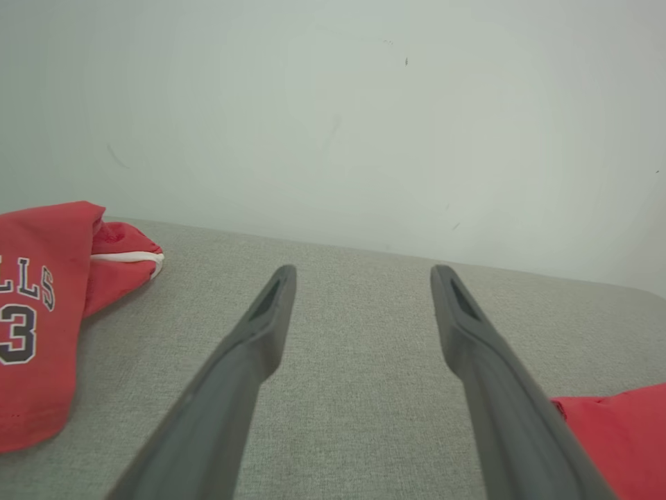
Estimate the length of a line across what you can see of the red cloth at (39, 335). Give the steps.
True span ~ 12.9 cm
Endpoints: (39, 207), (39, 441)
Apparent span = 441 - 207 = 234 px
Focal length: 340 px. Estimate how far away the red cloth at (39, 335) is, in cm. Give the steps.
Distance from the camera = focal length * true span / apparent span = 340 * 12.9 / 234 = 18.7 cm
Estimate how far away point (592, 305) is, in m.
0.469
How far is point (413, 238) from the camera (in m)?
0.630
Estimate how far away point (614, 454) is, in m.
0.223
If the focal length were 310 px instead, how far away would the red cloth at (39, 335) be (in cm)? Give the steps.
Distance from the camera = focal length * true span / apparent span = 310 * 12.9 / 234 = 17.1 cm
